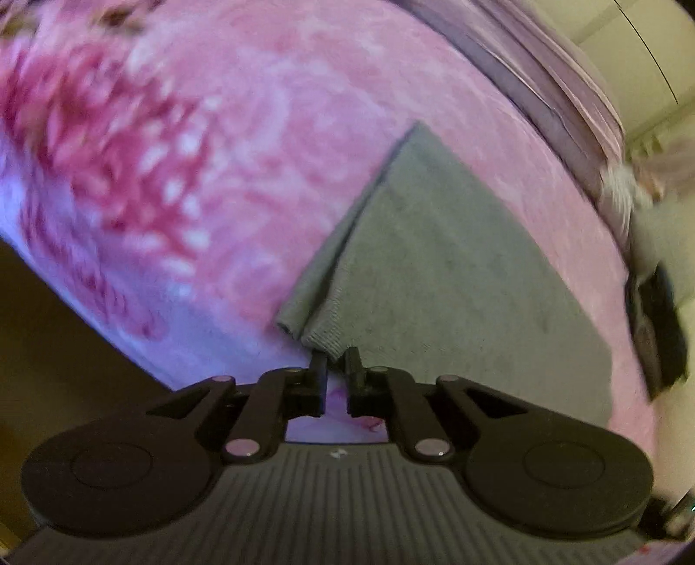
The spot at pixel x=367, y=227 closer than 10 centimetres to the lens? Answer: No
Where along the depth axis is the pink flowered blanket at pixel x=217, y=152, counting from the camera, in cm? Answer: 18.4
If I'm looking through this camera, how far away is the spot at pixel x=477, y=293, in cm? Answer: 24.0
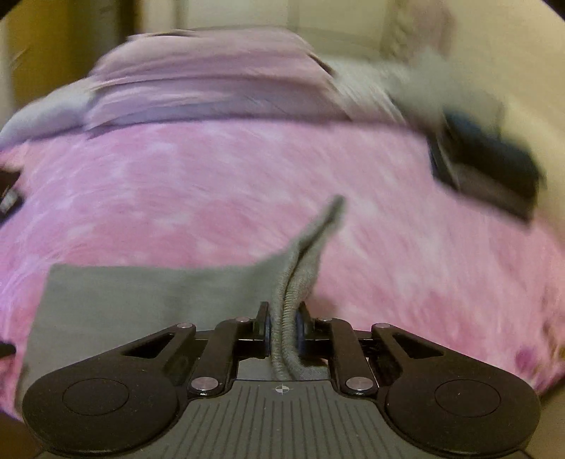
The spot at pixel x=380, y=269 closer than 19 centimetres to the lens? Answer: No
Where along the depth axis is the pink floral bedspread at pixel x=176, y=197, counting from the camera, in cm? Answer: 45.4
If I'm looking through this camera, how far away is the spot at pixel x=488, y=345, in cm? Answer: 30.0
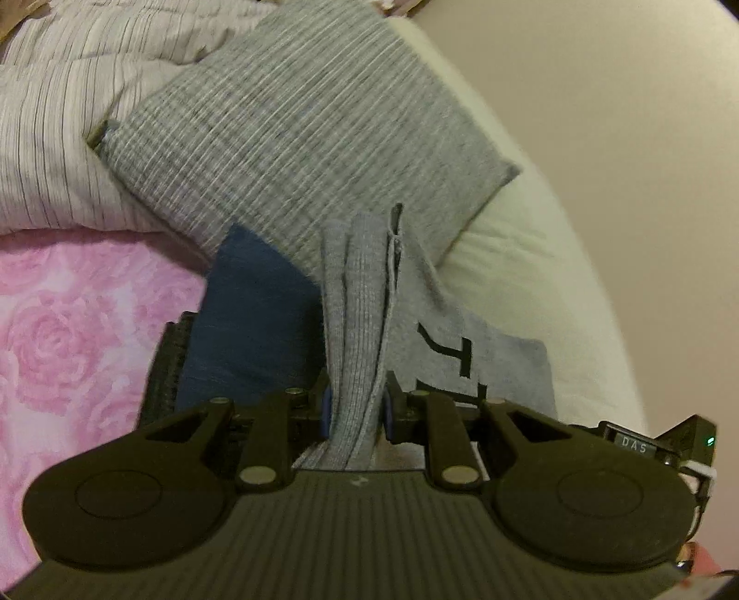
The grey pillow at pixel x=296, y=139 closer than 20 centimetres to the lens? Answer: No
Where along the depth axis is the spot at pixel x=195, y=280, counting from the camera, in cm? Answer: 34.5
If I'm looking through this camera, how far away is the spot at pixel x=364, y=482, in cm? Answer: 6.0
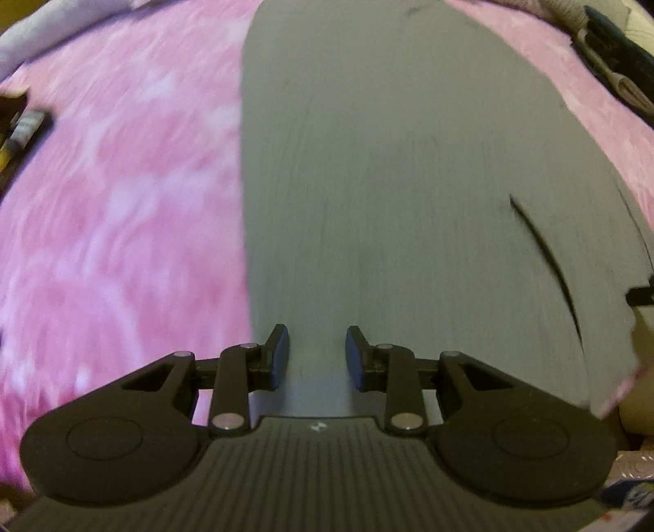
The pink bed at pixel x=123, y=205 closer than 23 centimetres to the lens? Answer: Yes
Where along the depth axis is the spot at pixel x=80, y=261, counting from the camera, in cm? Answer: 14.4
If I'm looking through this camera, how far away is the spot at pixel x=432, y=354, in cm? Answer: 13.4
